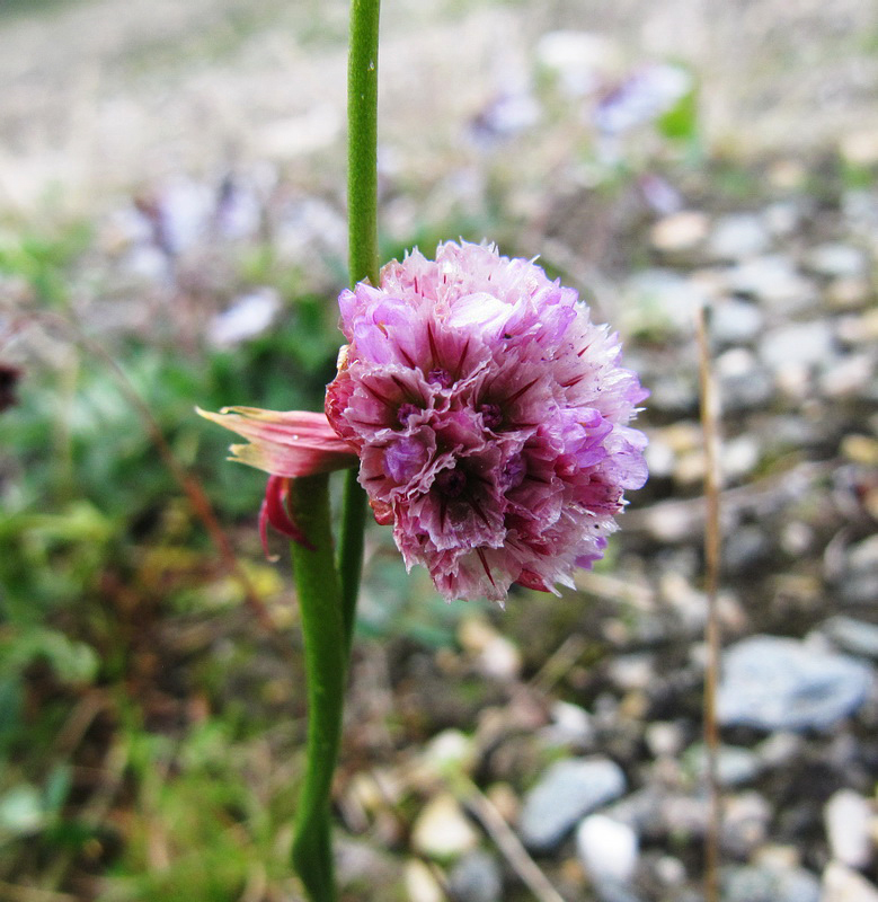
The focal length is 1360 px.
**Question:** Which object lies further away from the lens, the blurred purple bloom at (640, 98) or the gray stone at (567, 798)?
**Answer:** the blurred purple bloom

**Question:** Compare the point at (532, 498) with the point at (676, 396): which one is closer to the camera?
**Answer:** the point at (532, 498)

**Question:** Depth of the point at (453, 768) from the viewer? (in cm)
**Answer:** approximately 25.4 cm

**Question:** Let me know whether the point at (794, 618) is farther from the camera than 20 cm. Reply YES or NO.
**Answer:** YES

